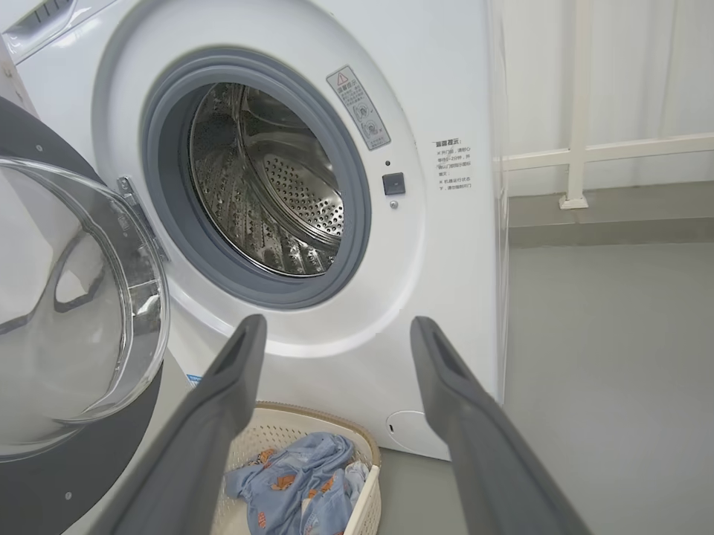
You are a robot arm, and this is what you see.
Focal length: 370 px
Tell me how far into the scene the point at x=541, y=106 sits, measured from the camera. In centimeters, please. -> 100.2cm
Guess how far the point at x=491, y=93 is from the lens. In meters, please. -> 0.294m
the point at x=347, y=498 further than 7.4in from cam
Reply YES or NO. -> YES
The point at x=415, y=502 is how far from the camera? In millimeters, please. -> 519mm
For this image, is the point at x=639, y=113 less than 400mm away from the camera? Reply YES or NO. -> NO
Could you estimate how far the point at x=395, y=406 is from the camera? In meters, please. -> 0.517m
